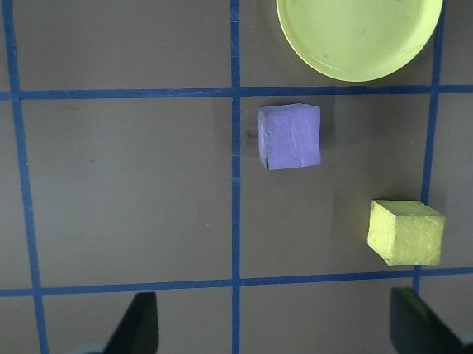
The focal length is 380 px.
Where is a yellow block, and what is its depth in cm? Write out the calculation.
Pixel: (406, 229)
Edge pixels: (405, 264), (407, 201)
Size in pixels = sqrt((407 - 405)**2 + (264 - 201)**2) = 63 px
True size ~ 7.7 cm
Distance from the camera = focal length * true size / size in pixels = 380 * 7.7 / 63 = 46.4 cm
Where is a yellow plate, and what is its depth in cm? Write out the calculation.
Pixel: (358, 17)
Edge pixels: (279, 19), (437, 19)
Size in pixels = 437 - 279 = 158 px
True size ~ 17.6 cm
Distance from the camera = focal length * true size / size in pixels = 380 * 17.6 / 158 = 42.3 cm
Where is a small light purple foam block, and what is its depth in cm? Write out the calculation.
Pixel: (288, 127)
Edge pixels: (288, 105), (290, 168)
Size in pixels = sqrt((290 - 288)**2 + (168 - 105)**2) = 63 px
True size ~ 6.6 cm
Distance from the camera = focal length * true size / size in pixels = 380 * 6.6 / 63 = 39.8 cm
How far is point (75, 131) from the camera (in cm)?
43.3
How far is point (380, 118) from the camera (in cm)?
46.2
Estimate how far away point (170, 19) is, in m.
0.42
